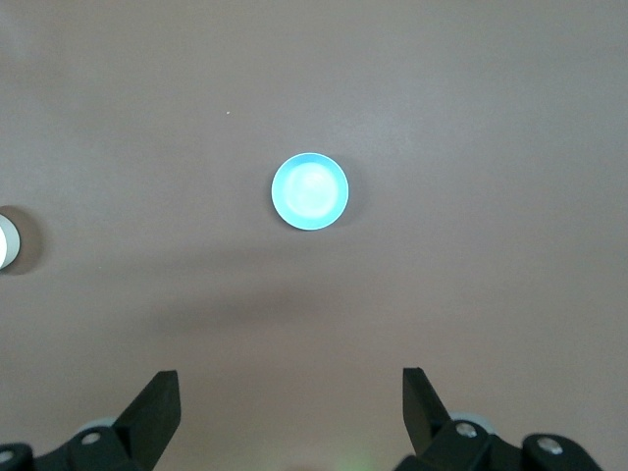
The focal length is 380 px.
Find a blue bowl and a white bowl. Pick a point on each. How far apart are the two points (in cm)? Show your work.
Blue bowl: pixel (309, 191), depth ≈ 62.3 cm
White bowl: pixel (6, 240), depth ≈ 60.6 cm
Gap across the image ≈ 49.5 cm
Depth gap = 62.3 - 60.6 = 1.7 cm
Straight-line distance = sqrt(gap across the image^2 + depth gap^2) = sqrt(49.5^2 + 1.7^2) = 49.5 cm
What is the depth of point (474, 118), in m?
0.617
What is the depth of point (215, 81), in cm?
61.4
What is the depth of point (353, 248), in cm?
65.0
